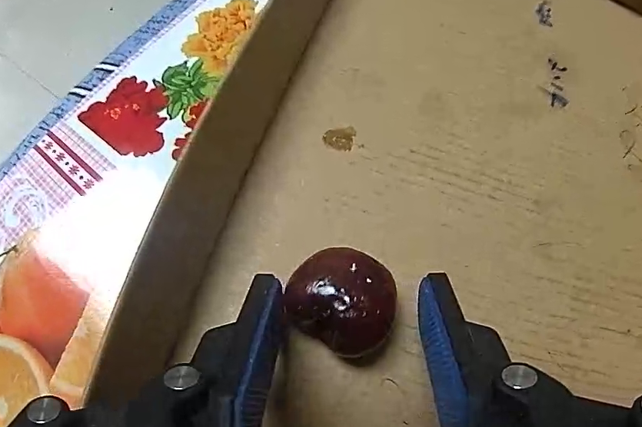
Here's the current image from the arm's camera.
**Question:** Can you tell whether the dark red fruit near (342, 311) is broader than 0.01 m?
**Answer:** Yes.

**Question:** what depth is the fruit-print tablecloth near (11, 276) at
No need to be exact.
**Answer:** Around 0.13 m.

